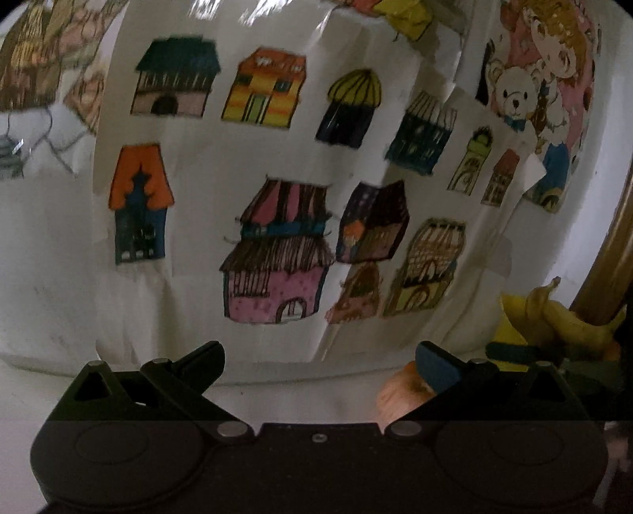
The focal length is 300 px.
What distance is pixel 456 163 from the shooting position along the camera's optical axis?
0.21 metres

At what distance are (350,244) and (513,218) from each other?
216 mm

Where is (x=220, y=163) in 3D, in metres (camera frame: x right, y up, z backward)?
(-0.058, 0.064, -0.159)

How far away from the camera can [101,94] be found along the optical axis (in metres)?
0.11

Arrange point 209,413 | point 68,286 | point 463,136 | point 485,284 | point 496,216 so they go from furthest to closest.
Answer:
point 485,284
point 496,216
point 463,136
point 68,286
point 209,413

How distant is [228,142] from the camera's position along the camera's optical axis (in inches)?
6.04

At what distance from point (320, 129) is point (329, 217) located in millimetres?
61

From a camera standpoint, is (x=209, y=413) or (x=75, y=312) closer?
(x=209, y=413)

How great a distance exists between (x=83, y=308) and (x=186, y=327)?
0.289ft

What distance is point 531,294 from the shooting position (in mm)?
372

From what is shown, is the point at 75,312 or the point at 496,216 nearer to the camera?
the point at 75,312

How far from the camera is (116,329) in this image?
17.7cm

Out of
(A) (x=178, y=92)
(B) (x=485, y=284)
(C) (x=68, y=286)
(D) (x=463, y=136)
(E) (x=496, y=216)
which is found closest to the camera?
(A) (x=178, y=92)

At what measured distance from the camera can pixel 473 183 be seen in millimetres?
232

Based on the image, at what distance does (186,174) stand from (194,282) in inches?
2.97

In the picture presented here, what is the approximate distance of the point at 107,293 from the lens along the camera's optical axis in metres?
0.17

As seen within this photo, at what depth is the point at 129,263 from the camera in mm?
171

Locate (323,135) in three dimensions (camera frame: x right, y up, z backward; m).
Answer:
(0.003, 0.083, -0.167)

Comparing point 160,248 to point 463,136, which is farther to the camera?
point 463,136

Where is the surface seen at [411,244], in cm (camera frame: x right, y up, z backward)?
(7.8, 2.3, -24.1)

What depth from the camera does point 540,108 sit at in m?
0.21

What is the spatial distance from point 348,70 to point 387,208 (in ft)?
0.34

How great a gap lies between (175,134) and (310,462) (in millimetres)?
166
